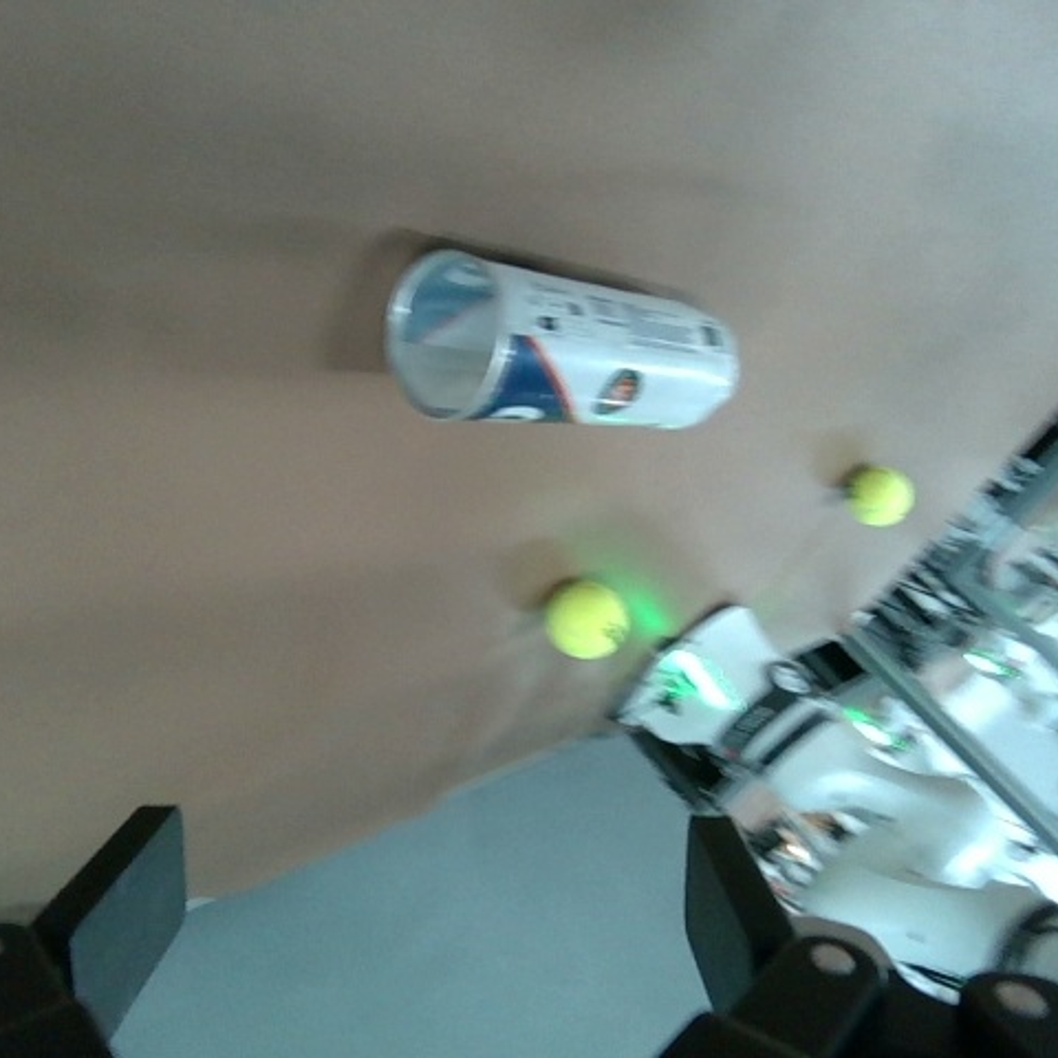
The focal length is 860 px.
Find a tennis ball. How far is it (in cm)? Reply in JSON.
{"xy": [587, 622], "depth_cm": 72.0}
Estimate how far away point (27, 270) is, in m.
0.298
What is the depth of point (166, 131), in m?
0.292
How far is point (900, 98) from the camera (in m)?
0.524
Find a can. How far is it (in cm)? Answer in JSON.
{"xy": [490, 340], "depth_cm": 39.8}
